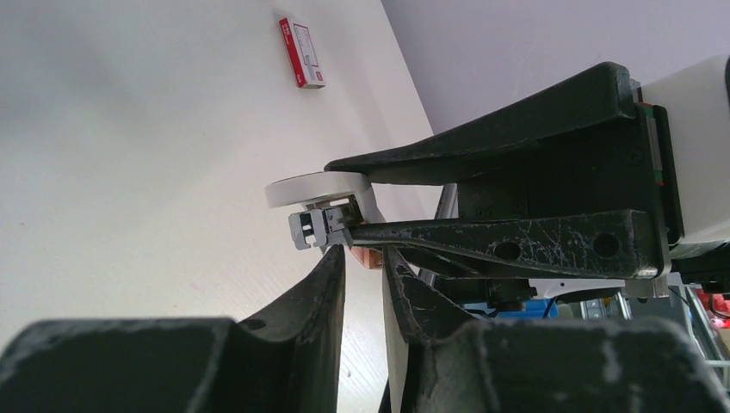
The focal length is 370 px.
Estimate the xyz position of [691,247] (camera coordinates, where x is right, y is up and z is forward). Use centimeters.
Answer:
(12.0, -1.4, 13.6)

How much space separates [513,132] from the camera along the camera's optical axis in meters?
0.15

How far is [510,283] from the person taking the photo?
0.54 meters

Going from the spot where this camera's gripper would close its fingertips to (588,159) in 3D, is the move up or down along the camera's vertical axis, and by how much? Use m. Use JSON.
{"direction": "up", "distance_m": 0.037}

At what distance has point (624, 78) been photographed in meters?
0.13

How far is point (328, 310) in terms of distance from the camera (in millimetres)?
85

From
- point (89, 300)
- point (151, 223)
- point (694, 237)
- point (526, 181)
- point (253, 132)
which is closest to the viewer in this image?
point (694, 237)

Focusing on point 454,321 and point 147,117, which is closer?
point 454,321

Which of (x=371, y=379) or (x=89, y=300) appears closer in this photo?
(x=89, y=300)

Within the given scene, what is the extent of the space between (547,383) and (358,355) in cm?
38.4

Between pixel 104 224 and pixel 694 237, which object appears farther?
pixel 104 224

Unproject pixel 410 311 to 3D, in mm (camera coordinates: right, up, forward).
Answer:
(9, -22, 81)

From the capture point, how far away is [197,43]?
0.920ft

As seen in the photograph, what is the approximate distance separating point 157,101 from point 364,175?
6.52 inches

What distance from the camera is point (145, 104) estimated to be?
0.774 ft

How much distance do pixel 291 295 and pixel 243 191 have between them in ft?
0.72

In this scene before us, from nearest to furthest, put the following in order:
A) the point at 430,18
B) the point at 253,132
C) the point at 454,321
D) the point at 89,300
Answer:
the point at 454,321 → the point at 89,300 → the point at 253,132 → the point at 430,18

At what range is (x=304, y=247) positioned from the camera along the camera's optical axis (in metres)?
0.14

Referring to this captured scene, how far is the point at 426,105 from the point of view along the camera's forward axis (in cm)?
76.7

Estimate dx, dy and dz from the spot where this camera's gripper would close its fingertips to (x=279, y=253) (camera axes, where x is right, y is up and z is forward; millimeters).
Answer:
(-73, -20, 167)

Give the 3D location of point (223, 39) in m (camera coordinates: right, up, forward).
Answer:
(-0.119, 0.141, 0.304)

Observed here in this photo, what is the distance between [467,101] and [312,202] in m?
0.67

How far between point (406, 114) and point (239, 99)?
0.38m

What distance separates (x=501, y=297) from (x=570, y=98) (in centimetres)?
45.1

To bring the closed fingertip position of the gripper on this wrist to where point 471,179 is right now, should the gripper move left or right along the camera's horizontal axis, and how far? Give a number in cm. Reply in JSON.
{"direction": "right", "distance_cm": 5.6}

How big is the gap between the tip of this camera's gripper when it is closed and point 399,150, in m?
0.05

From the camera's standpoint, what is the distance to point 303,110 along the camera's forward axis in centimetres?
38.2
